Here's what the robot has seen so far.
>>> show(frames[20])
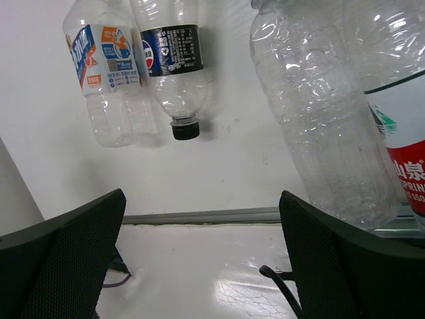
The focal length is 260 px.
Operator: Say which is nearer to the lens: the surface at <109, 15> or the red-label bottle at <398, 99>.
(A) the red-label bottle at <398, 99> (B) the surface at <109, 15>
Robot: (A) the red-label bottle at <398, 99>
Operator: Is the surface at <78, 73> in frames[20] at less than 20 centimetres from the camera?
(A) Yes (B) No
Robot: (B) No
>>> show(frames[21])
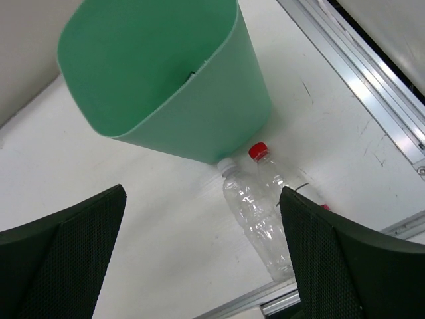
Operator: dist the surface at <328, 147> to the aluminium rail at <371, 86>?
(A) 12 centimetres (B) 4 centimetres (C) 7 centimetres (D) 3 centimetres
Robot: (A) 12 centimetres
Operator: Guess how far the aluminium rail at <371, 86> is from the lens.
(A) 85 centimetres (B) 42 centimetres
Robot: (B) 42 centimetres
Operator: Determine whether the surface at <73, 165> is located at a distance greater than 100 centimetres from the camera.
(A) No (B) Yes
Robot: (A) No
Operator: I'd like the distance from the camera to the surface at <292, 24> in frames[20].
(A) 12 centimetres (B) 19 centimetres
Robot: (B) 19 centimetres
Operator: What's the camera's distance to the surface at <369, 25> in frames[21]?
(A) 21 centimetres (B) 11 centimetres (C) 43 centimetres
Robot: (C) 43 centimetres
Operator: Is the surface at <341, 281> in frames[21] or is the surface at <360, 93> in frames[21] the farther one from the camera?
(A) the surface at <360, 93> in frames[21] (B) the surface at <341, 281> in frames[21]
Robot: (A) the surface at <360, 93> in frames[21]
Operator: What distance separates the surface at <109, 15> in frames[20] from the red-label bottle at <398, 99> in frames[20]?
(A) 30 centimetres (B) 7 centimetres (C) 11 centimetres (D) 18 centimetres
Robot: (A) 30 centimetres
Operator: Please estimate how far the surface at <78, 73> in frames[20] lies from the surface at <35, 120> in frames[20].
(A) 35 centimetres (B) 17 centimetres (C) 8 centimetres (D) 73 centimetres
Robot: (A) 35 centimetres
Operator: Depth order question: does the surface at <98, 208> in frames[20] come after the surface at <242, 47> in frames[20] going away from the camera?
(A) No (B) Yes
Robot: (A) No
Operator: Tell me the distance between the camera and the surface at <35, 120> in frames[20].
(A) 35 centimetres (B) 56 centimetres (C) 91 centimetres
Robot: (B) 56 centimetres
